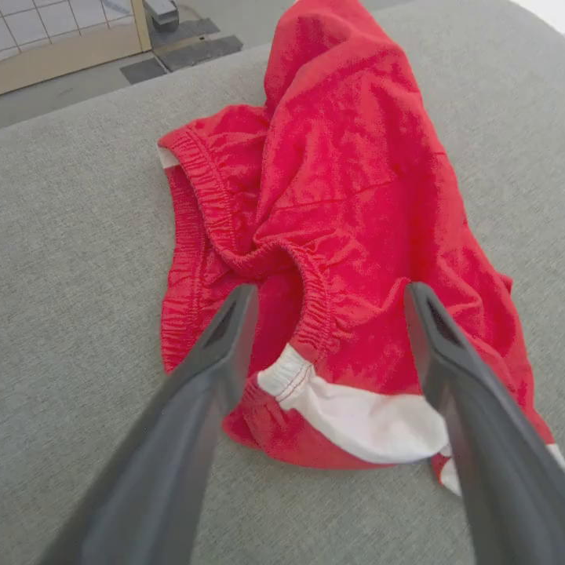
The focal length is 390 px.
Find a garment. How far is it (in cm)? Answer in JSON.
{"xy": [319, 206], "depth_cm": 22.5}
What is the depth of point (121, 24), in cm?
66.6
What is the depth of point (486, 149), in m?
0.32
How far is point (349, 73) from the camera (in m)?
0.25
